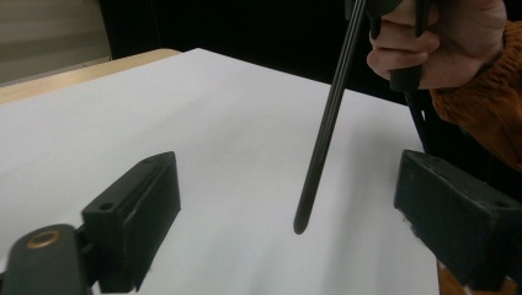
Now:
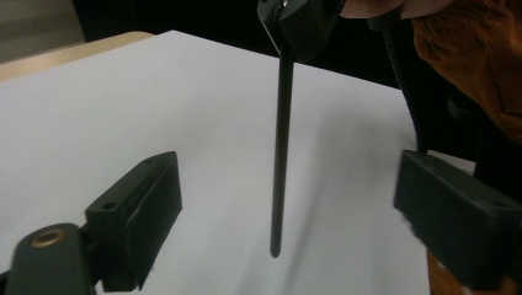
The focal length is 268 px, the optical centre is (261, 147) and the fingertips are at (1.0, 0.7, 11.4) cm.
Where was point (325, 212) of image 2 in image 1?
[334, 215]
